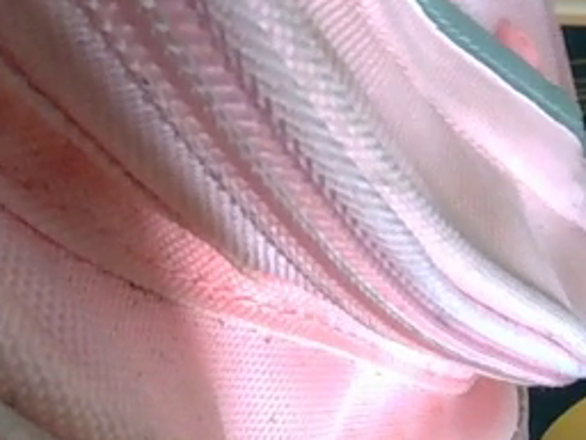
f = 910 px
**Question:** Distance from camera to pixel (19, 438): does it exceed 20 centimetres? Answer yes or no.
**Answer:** no

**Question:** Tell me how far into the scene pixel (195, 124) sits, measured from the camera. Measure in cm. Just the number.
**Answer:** 8.6

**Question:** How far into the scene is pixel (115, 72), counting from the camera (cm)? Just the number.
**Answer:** 8.0

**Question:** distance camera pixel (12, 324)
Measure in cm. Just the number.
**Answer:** 7.7

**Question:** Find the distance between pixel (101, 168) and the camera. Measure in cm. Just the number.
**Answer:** 8.8

